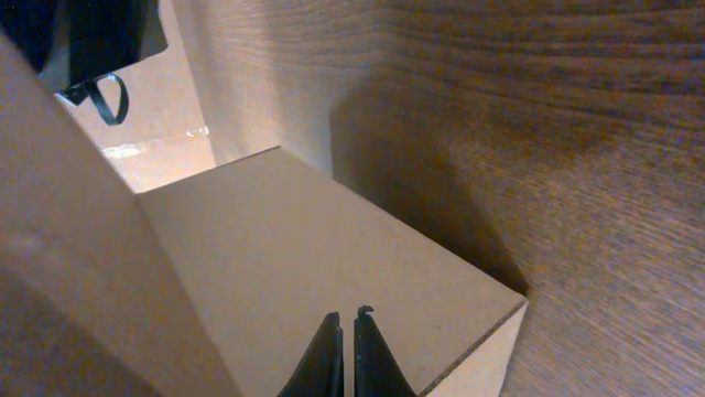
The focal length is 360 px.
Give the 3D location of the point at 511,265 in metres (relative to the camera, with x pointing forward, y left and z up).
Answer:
(0.138, -0.063, -0.026)

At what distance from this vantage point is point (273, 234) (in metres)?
0.177

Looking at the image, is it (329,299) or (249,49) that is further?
(249,49)

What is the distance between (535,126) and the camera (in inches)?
4.42

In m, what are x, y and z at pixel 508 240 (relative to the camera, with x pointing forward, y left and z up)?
(0.136, -0.061, -0.017)

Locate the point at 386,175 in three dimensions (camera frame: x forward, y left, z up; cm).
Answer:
(19.9, -2.0, 1.2)

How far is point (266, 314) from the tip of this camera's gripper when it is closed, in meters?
0.055

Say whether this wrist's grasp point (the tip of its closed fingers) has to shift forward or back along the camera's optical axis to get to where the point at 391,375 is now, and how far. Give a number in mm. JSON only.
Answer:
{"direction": "back", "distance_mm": 32}

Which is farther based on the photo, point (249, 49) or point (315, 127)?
point (249, 49)

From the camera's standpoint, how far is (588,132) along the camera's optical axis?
99 millimetres

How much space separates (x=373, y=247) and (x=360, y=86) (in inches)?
3.48

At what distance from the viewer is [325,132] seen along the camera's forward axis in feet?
0.826

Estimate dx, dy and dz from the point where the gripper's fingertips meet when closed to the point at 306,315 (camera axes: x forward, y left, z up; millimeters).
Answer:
(41, 16, -10)

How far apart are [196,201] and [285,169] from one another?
0.183 feet

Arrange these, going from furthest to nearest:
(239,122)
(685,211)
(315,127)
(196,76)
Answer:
(196,76) → (239,122) → (315,127) → (685,211)

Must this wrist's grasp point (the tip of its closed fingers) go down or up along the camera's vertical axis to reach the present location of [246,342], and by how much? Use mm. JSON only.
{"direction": "down", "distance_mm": 18}

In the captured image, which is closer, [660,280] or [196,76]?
[660,280]

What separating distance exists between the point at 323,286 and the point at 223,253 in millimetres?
54

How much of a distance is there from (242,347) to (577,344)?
11.7cm

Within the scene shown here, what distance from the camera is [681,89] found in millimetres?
79

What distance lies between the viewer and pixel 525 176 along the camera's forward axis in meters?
0.121

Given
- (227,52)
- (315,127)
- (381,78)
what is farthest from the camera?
(227,52)

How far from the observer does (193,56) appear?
68.8 centimetres

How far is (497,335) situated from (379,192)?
104 millimetres

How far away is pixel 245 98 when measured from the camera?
0.424 m

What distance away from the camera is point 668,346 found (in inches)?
3.83

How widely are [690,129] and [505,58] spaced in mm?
53
